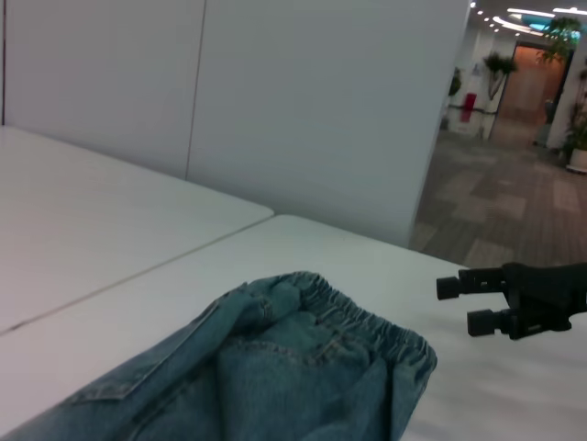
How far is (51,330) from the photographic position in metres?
0.428

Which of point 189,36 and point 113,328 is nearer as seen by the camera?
point 113,328

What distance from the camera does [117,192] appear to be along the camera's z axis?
770 millimetres

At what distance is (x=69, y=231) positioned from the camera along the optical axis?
612 mm

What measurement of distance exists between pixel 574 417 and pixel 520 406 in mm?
42

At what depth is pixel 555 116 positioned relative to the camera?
3563 mm

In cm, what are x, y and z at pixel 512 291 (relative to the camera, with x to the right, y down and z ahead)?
(17.4, 5.3, 43.5)

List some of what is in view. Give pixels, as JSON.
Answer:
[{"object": "office floor", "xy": [514, 211]}, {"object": "waist", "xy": [367, 317]}]

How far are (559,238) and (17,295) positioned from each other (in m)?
2.681

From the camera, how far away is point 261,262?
622 millimetres

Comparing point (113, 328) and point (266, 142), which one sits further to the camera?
point (266, 142)

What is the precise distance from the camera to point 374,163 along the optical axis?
0.789 m

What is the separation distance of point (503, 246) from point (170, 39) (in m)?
1.953

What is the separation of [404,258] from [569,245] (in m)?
2.204

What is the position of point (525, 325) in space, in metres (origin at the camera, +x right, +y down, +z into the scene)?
(0.181, 0.078, 0.429)

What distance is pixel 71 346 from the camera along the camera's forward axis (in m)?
0.413

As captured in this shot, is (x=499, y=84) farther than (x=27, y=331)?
Yes

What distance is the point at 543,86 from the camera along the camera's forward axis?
11.661 feet
